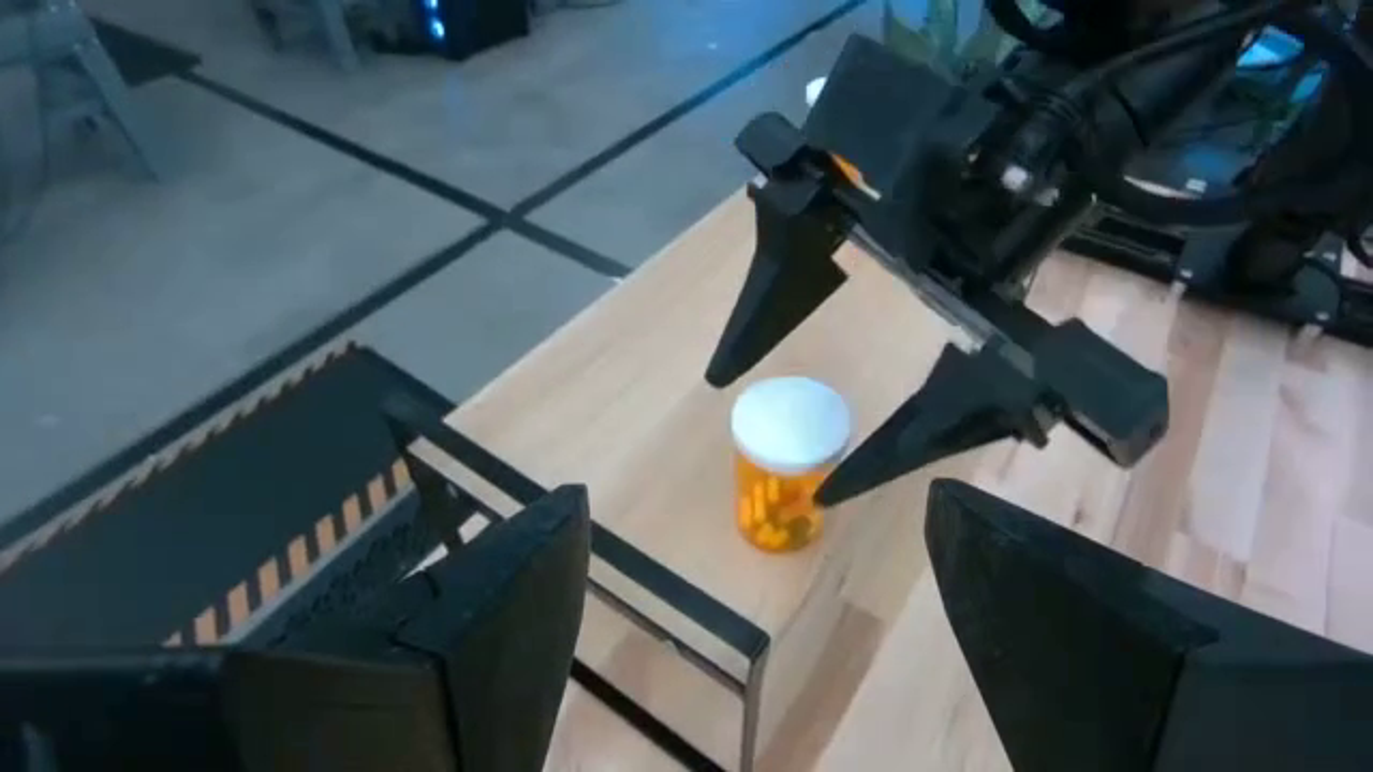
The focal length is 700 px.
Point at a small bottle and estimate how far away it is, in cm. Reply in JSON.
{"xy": [788, 417], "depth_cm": 26.5}
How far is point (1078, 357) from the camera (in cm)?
19.3
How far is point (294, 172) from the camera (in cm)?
246.1
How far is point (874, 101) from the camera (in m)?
0.21
